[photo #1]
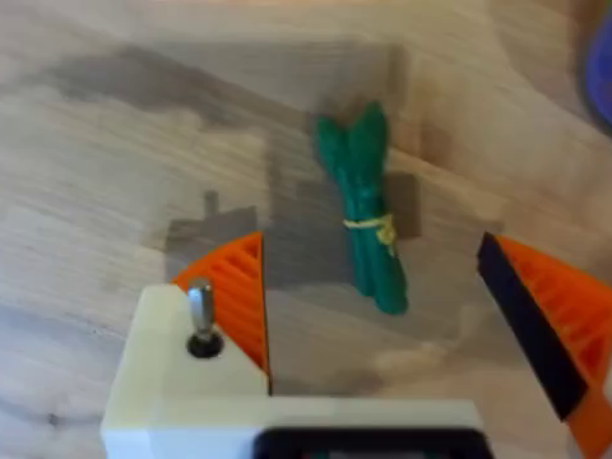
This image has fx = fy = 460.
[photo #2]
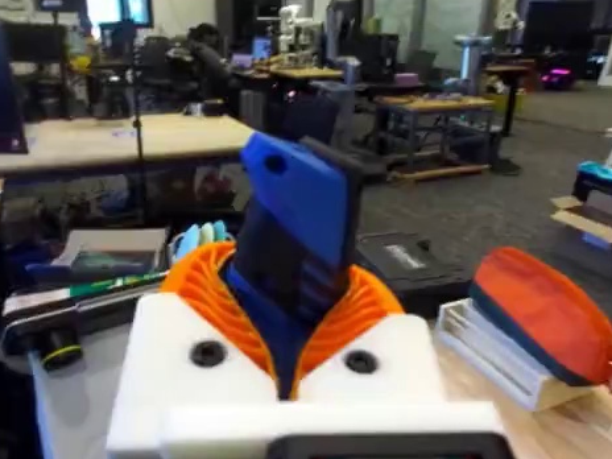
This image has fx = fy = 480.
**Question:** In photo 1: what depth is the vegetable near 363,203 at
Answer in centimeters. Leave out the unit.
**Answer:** 22.4

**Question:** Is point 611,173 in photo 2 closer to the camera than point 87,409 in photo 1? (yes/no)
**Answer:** no

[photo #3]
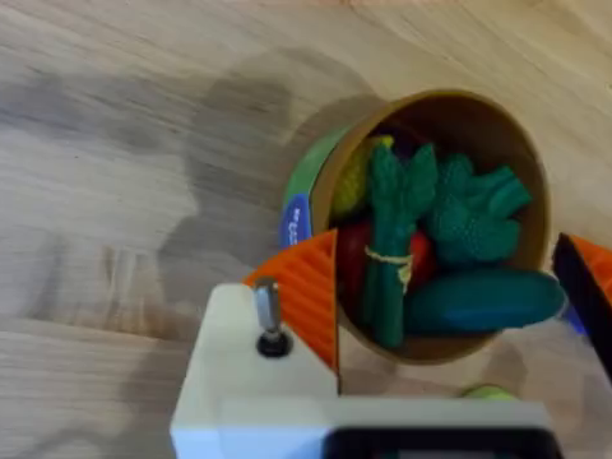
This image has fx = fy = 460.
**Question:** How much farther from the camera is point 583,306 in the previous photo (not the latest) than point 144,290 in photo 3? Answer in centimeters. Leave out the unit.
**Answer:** 34.6

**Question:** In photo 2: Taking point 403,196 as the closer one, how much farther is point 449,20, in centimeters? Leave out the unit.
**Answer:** 128.4

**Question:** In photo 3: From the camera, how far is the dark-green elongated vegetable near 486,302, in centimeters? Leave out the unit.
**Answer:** 22.8

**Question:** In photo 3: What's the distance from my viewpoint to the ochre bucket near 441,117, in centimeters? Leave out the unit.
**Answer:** 25.1

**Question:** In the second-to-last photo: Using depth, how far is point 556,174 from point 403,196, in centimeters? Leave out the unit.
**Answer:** 167.0

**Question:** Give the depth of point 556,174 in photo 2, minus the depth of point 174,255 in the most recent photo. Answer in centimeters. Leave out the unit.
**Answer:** 419.6

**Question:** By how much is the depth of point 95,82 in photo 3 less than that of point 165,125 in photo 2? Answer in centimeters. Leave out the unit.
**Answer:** 229.4

